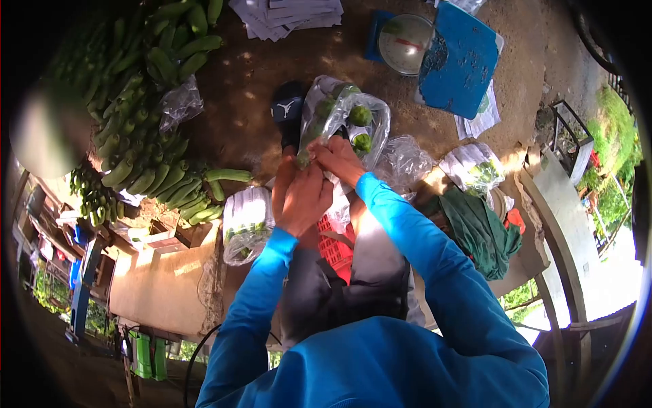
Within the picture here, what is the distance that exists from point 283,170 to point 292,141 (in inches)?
4.68

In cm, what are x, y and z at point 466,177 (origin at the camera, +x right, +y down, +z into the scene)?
(61.4, -16.1, 78.6)

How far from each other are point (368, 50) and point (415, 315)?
2.639 ft

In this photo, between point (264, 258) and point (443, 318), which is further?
point (264, 258)

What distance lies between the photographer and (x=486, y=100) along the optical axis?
0.660 metres

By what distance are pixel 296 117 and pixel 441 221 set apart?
1.003 metres

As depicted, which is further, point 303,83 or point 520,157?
point 520,157

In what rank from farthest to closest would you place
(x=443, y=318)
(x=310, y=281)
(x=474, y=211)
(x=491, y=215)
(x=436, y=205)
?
(x=436, y=205), (x=474, y=211), (x=491, y=215), (x=310, y=281), (x=443, y=318)

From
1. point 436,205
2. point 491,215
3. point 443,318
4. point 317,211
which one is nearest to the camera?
point 443,318

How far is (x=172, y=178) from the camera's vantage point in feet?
2.128

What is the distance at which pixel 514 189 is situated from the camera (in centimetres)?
105.8

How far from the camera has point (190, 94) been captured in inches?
19.59

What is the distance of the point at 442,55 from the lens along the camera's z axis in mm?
332

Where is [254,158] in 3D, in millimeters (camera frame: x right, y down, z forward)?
(-329, -236, 844)

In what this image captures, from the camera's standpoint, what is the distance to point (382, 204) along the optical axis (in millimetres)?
346

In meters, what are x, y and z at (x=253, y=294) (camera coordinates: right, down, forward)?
(-0.133, 0.140, 0.321)

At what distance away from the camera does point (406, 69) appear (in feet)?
1.560

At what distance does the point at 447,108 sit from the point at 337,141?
342 mm

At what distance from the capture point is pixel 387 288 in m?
0.412

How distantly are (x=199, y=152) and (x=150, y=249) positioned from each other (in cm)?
118.7

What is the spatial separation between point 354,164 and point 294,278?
272mm

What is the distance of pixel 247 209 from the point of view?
86.9 centimetres
